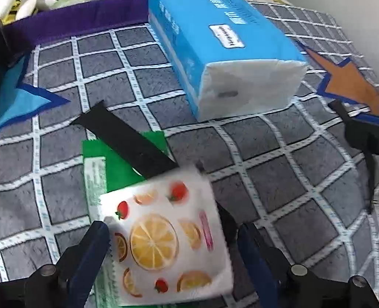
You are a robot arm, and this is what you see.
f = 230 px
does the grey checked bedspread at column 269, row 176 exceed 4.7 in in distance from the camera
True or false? True.
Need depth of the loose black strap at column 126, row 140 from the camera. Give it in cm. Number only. 14.2
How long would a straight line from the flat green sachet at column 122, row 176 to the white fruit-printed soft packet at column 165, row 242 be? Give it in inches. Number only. 1.9
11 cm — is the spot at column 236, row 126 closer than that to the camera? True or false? False.
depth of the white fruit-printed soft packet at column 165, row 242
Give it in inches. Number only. 4.3
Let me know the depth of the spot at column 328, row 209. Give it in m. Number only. 0.135
